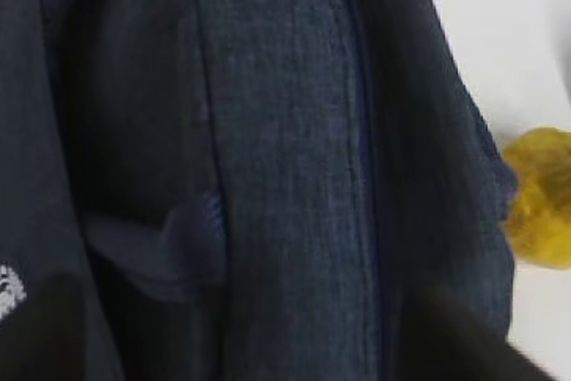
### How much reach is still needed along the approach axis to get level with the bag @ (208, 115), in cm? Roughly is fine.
about 5 cm

